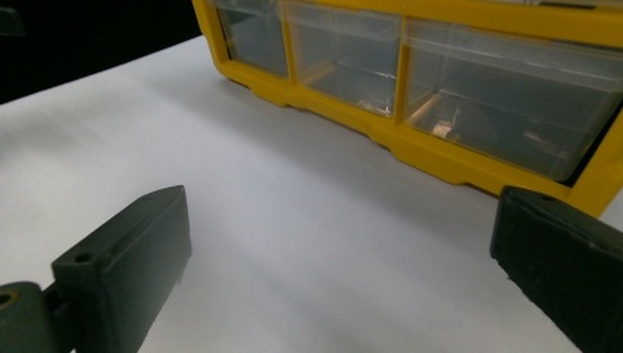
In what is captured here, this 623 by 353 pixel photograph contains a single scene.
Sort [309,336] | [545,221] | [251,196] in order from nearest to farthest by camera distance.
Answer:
[545,221], [309,336], [251,196]

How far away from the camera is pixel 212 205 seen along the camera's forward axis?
9.60 inches

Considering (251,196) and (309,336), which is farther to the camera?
(251,196)

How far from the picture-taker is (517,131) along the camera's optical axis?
0.640 ft

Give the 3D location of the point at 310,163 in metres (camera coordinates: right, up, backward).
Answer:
(0.000, 0.010, -0.270)

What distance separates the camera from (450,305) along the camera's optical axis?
171 mm

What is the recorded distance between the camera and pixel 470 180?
8.63 inches

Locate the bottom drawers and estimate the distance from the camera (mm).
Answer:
[441, 111], 224 mm

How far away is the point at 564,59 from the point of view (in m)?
0.152

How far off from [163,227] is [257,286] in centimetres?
12.5

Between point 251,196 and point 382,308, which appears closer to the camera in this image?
point 382,308

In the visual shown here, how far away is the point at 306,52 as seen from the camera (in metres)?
0.291

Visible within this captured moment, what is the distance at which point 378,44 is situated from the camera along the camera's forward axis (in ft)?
0.758

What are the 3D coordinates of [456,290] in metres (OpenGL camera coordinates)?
(0.081, -0.064, -0.176)

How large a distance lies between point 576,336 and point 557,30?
0.471 ft

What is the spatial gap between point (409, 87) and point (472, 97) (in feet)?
0.144

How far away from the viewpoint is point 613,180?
0.161 meters
